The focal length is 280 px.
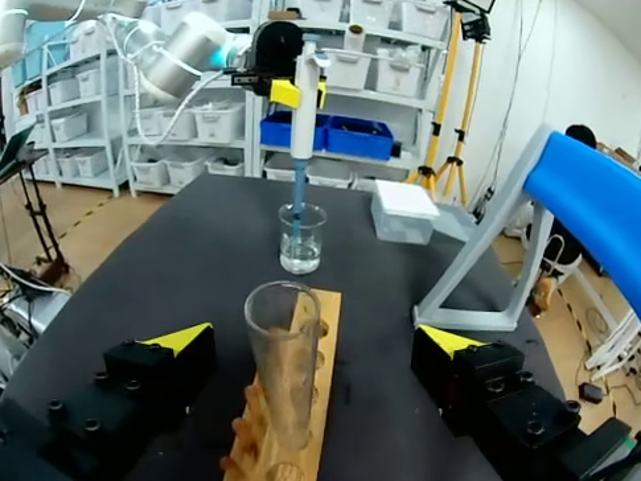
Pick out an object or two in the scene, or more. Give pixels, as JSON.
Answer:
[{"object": "tube", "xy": [280, 370]}]

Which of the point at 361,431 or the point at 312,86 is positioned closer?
the point at 361,431

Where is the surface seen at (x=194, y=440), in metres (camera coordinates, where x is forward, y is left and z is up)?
(0.184, 0.111, -0.181)

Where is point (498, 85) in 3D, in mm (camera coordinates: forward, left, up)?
(1713, -1506, 1281)

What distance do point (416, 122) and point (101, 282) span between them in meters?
2.27

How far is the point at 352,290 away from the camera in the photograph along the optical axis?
379 millimetres

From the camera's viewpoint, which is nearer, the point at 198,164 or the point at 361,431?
the point at 361,431

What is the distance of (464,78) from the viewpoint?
68.19 inches

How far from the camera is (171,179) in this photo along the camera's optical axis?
1.98m

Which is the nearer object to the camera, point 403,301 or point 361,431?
point 361,431

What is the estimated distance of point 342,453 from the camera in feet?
0.63

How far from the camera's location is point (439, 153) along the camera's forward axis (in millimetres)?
2102

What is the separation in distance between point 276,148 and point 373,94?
703 mm

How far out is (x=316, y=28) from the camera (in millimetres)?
1344

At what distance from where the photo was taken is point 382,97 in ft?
4.95

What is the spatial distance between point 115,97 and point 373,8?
2.33 meters

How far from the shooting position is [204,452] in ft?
0.58

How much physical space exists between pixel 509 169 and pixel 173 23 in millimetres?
3027
